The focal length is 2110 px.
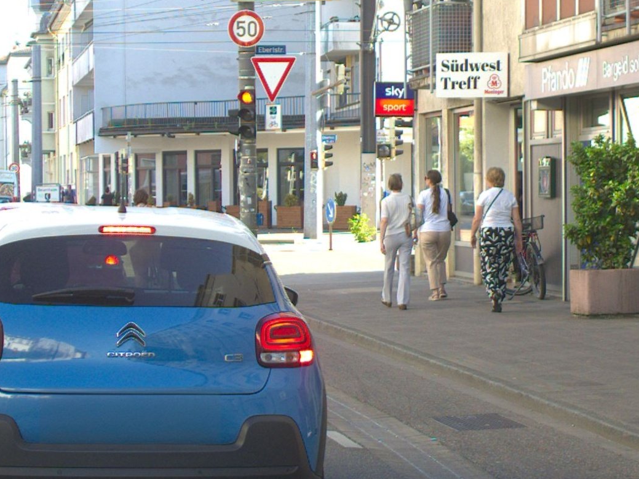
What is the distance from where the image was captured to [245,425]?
8.26 metres

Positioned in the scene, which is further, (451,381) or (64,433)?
(451,381)

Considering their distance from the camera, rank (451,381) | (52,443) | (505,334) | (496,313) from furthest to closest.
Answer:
(496,313) > (505,334) > (451,381) > (52,443)

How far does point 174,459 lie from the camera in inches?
322

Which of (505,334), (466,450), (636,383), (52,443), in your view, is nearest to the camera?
(52,443)

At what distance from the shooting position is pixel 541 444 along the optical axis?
13254 millimetres

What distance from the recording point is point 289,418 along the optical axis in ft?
27.3

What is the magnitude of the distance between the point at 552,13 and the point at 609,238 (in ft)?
12.8

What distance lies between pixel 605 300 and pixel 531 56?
681 cm

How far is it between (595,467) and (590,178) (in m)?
13.8

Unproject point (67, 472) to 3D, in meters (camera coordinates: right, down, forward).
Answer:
(-0.97, 0.90, 8.14)

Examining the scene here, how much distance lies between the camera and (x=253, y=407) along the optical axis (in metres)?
8.28

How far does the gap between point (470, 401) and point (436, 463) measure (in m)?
3.39

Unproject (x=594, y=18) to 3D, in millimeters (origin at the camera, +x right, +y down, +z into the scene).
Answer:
(3054, -2441, 23574)

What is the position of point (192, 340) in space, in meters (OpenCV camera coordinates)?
(-0.50, 0.39, 8.29)

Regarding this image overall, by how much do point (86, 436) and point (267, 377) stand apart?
0.75 m

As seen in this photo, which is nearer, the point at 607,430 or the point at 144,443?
the point at 144,443

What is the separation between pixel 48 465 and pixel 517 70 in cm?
2095

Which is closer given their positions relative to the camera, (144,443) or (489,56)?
(144,443)

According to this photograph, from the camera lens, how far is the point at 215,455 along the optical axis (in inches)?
324

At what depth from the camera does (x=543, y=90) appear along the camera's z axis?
2779 centimetres

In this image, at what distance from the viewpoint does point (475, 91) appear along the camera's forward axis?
94.2 feet

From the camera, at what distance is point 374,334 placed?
21.9 meters
